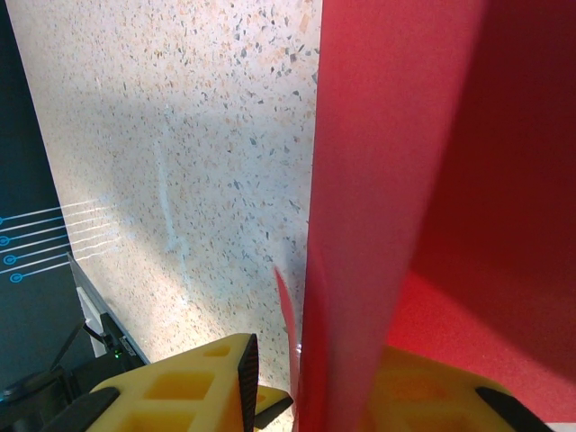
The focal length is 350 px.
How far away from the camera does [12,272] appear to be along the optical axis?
613 millimetres

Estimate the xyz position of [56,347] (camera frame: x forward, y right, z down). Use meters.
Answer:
(0.703, -0.470, 0.258)

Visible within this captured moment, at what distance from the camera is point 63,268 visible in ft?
2.18

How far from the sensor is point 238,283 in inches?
7.71

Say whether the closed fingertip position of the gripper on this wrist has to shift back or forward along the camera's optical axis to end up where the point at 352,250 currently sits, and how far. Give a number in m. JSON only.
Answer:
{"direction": "forward", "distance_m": 0.027}

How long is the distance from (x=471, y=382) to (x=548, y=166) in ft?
0.16

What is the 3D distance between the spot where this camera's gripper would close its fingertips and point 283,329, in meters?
0.08

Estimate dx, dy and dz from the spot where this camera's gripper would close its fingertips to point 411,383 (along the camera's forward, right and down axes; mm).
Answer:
(-26, 22, -3)

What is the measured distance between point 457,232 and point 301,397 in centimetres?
11.9

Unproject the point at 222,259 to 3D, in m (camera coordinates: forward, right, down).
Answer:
(0.201, -0.038, 0.023)

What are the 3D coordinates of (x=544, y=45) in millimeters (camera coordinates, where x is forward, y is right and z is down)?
(69, 50, -34)

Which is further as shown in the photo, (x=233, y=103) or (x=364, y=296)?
(x=233, y=103)

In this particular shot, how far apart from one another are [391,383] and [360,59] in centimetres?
8.4

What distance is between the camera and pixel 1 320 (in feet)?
2.05

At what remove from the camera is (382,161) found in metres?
0.10

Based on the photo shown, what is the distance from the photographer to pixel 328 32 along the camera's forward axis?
4.20 inches

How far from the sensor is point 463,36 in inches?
3.08

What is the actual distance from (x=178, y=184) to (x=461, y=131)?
0.571 ft

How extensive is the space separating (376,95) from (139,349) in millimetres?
436

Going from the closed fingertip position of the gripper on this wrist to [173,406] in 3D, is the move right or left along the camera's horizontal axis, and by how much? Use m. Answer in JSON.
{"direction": "left", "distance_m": 0.020}

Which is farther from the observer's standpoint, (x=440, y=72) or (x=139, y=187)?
(x=139, y=187)

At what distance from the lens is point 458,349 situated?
10.0cm

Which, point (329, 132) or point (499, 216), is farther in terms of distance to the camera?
point (329, 132)

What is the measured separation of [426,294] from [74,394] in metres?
0.45

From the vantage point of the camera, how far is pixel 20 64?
20.74 inches

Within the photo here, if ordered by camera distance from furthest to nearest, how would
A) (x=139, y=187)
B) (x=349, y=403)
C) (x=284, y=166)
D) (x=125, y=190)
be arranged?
(x=125, y=190), (x=139, y=187), (x=284, y=166), (x=349, y=403)

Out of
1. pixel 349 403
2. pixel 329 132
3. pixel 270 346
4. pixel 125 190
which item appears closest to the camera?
pixel 349 403
